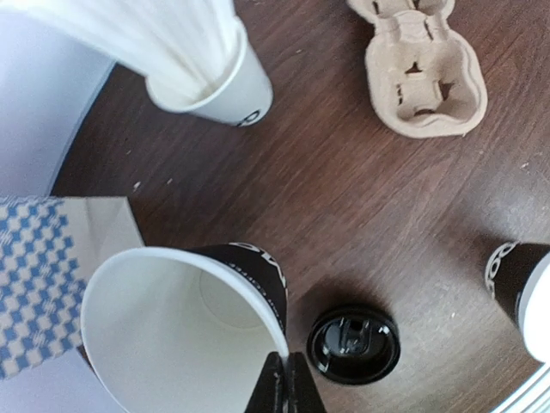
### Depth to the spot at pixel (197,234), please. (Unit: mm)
319 millimetres

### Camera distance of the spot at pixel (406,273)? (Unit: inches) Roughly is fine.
10 inches

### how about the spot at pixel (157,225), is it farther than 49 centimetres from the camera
No

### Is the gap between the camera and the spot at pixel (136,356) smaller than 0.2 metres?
Yes

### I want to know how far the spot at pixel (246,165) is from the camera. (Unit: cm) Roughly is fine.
30 centimetres

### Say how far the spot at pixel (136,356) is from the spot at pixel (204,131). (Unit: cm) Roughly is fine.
26 centimetres

